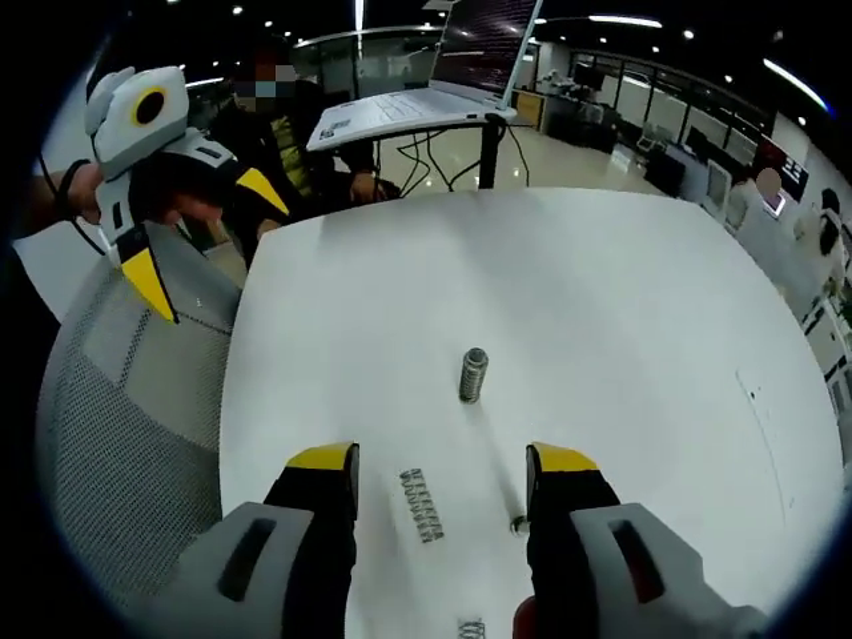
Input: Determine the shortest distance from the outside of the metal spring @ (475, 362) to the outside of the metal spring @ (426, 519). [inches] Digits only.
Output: 2.4
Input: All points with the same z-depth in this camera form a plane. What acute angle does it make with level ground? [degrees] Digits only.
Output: 39
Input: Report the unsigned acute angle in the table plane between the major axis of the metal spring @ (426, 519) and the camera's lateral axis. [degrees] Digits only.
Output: 73
